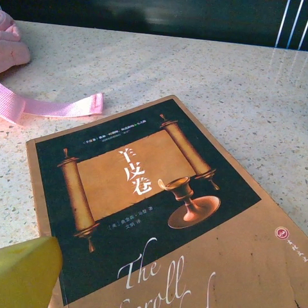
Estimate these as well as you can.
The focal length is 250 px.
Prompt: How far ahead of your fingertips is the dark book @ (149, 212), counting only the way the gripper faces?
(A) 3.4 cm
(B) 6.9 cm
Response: (B) 6.9 cm

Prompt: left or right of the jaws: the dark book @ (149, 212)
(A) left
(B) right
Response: (A) left

